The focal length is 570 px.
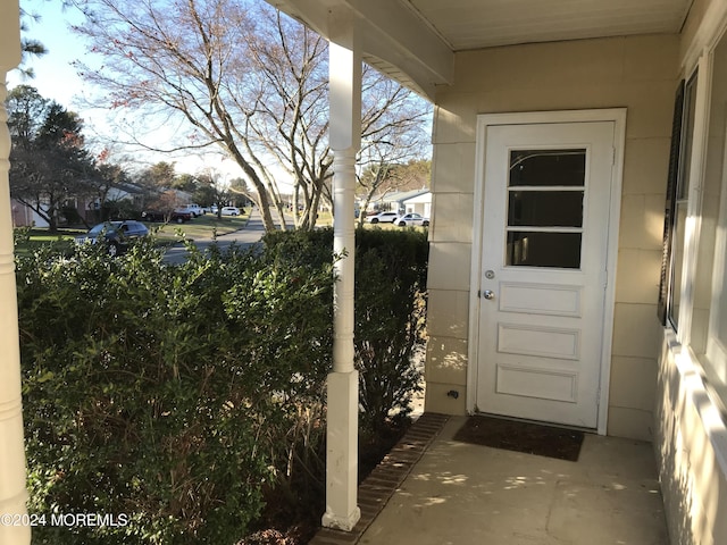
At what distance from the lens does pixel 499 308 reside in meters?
3.86

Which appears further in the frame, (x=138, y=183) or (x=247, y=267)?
(x=138, y=183)

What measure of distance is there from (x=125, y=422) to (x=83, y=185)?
6127 mm

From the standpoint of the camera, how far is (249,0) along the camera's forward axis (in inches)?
269

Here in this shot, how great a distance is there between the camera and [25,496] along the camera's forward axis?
1.15 meters

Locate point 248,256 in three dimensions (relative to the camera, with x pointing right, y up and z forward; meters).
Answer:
(-0.47, 0.07, 2.30)

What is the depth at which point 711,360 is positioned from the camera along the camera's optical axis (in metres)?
2.05

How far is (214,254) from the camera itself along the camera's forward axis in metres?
2.21

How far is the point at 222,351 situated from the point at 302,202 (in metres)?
7.57

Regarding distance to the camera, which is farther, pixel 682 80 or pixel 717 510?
pixel 682 80

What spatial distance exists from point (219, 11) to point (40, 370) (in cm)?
622

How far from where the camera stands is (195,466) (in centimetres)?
189

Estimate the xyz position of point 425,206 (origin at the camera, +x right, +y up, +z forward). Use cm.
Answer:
(181, 195, 1669)

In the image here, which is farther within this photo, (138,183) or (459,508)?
(138,183)

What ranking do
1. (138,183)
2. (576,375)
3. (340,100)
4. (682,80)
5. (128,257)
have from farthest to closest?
(138,183) > (576,375) > (682,80) > (340,100) > (128,257)

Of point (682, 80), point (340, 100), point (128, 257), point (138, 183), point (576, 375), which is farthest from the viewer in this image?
point (138, 183)

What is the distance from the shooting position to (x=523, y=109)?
3.70 m

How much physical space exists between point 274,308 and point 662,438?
86.5 inches

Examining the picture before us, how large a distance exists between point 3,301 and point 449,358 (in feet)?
10.7

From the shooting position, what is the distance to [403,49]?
297cm

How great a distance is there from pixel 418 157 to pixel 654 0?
7288 millimetres

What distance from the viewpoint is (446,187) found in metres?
3.94

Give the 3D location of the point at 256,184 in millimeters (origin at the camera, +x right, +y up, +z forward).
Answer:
(-1526, 1252, 8094)
